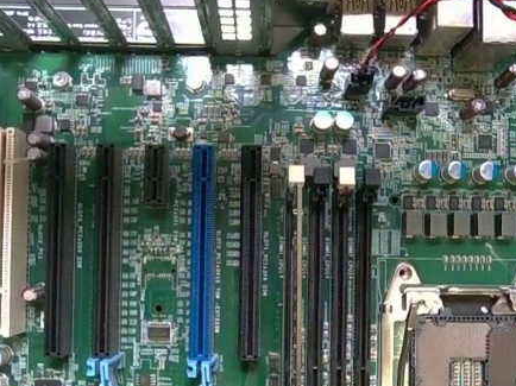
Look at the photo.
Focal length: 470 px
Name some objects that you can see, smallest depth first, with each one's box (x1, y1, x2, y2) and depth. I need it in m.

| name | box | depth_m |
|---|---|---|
| cylindrical capacitor | [17, 87, 44, 112] | 0.195 |
| cylindrical capacitor | [384, 65, 409, 91] | 0.196 |
| cylindrical capacitor | [320, 57, 340, 83] | 0.196 |
| cylindrical capacitor | [459, 97, 486, 121] | 0.197 |
| cylindrical capacitor | [402, 69, 427, 91] | 0.197 |
| cylindrical capacitor | [441, 160, 464, 184] | 0.200 |
| cylindrical capacitor | [471, 162, 496, 185] | 0.200 |
| black expansion slot | [44, 143, 77, 357] | 0.200 |
| black expansion slot | [239, 145, 263, 362] | 0.201 |
| black memory slot | [93, 145, 122, 357] | 0.202 |

